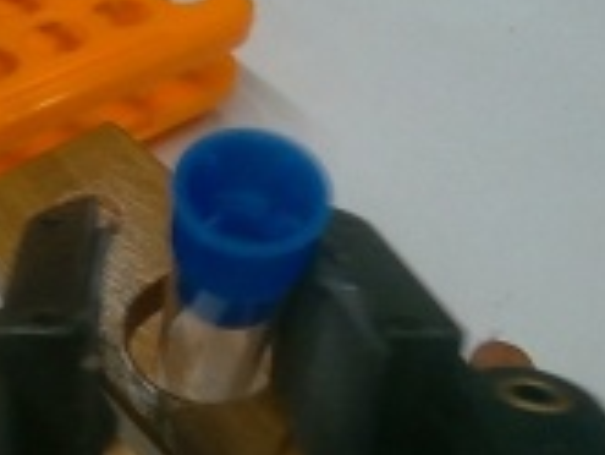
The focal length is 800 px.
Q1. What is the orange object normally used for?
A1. It looks like a rack, which is normally used to hold tubes upright.

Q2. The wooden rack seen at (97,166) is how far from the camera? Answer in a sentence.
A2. By my estimate, the wooden rack seen at (97,166) is 0.132 m from the camera.

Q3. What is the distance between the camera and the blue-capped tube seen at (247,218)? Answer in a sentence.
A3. Along the camera's viewing axis, the blue-capped tube seen at (247,218) is 0.076 m out.

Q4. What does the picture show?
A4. A clear tube with a blue cap sits in a round hole in a wooden piece, between two dark gripper fingers.

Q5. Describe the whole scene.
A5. A clear tube with a blue cap stands in a round hole in a brown wooden piece, with dark gripper fingers on either side. An orange rack with holes is at the upper left. The surface behind them is plain and whitish.

